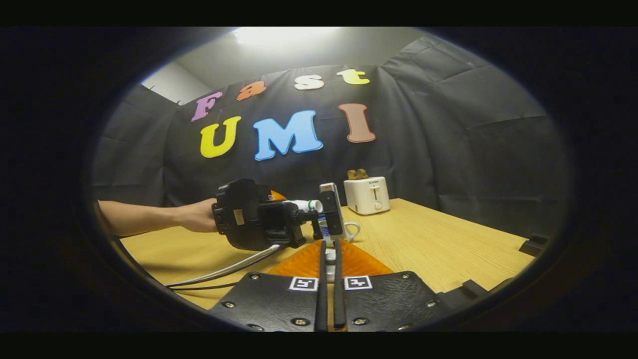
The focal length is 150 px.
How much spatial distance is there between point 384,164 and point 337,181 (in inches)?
10.22

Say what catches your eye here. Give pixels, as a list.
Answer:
- ceiling glow [279, 35]

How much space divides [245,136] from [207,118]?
16.66 inches

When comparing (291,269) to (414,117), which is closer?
(291,269)

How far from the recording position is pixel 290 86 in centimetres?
68.1

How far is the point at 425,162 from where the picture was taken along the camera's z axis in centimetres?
62.6

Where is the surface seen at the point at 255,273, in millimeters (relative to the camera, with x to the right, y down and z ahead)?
(-38, 56, 70)

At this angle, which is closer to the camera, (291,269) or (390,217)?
(291,269)

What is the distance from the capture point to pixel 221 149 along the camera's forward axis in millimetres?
708

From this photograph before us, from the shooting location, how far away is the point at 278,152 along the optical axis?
701mm

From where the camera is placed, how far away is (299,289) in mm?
61

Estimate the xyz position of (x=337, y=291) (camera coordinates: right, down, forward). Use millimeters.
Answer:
(10, 61, 63)

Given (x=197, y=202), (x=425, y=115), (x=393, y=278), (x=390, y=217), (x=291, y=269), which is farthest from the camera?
(x=197, y=202)

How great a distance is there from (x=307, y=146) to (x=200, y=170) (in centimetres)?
68.6

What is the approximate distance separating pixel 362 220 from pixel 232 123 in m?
0.908

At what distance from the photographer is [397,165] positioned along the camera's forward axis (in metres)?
0.685

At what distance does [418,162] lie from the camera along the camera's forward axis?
2.098ft

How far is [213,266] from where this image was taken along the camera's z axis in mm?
223
